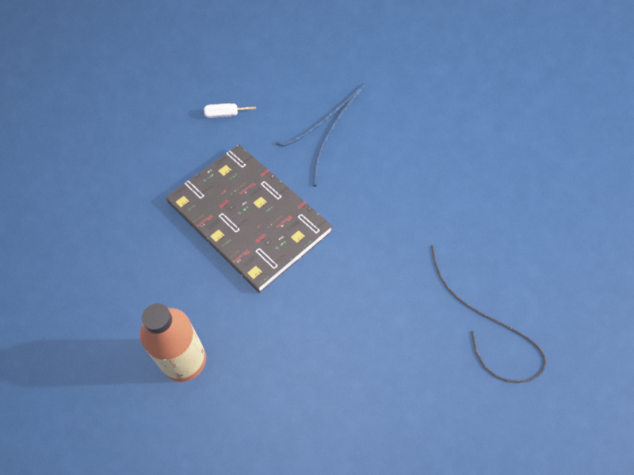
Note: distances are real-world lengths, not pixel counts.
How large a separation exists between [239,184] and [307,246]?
14.6cm

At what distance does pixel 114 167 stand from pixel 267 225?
0.269m

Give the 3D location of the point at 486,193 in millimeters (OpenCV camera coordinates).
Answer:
(254, -66, 887)

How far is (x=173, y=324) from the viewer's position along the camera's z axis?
650 millimetres

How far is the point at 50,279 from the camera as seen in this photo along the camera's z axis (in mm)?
820

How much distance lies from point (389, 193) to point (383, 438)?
356mm

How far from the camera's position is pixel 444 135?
943mm

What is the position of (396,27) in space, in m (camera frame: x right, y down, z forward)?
(0.144, -0.380, 1.067)

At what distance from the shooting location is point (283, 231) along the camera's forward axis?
83.8 centimetres

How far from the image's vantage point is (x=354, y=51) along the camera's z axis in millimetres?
1038

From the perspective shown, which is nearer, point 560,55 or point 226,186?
point 226,186

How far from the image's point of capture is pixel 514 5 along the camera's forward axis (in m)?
1.094

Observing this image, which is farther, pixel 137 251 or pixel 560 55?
pixel 560 55

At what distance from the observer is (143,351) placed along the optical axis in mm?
767

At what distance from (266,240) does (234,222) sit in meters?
0.056

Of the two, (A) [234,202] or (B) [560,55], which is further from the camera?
(B) [560,55]

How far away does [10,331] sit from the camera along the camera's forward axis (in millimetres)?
782

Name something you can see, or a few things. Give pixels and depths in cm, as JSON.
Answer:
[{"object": "book", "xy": [250, 217], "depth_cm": 85.0}]
